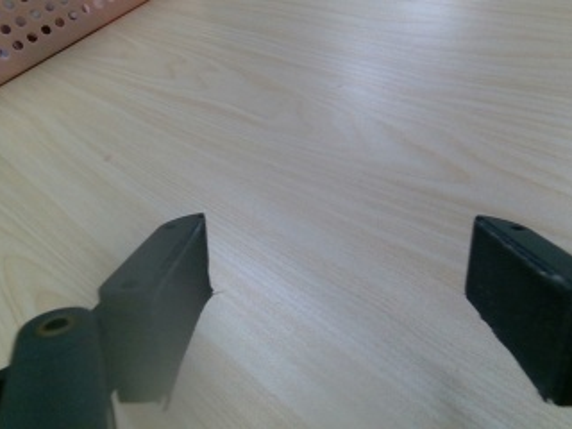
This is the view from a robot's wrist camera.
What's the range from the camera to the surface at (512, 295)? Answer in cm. Approx. 8.0 cm.
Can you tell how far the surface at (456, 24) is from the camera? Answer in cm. Approx. 27.4 cm.
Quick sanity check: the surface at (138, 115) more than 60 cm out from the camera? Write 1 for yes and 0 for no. 0
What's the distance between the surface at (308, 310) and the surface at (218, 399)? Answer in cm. Approx. 4.8 cm.
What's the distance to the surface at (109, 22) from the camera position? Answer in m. Approx. 0.421 m.
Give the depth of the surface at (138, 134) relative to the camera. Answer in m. Approx. 0.273 m.
